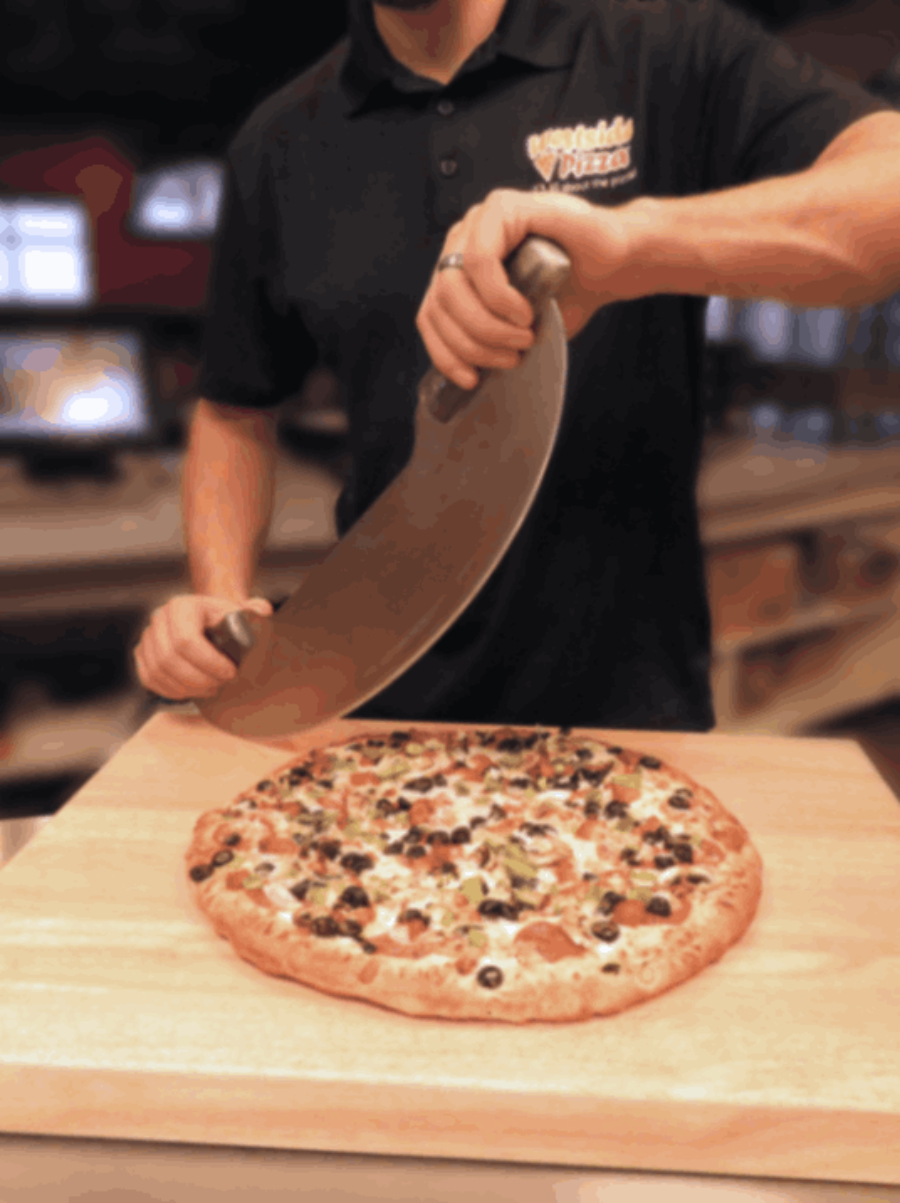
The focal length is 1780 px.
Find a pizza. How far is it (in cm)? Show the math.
Pixel: (479, 872)
Opposite edges: (192, 867), (761, 877)
Apparent span = √((761 - 192)² + (877 - 867)²) = 569 px
Physical span ≈ 36.0 cm
Depth = focal length × physical span / apparent span = 1780 × 36.0 / 569 = 112.6 cm
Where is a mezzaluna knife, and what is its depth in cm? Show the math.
Pixel: (408, 540)
Opposite edges: (251, 738), (570, 264)
Apparent span = √((570 - 251)² + (738 - 264)²) = 571 px
Physical span ≈ 36.5 cm
Depth = focal length × physical span / apparent span = 1780 × 36.5 / 571 = 113.8 cm
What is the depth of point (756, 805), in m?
1.24
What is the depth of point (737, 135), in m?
1.29
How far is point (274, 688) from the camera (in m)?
1.24
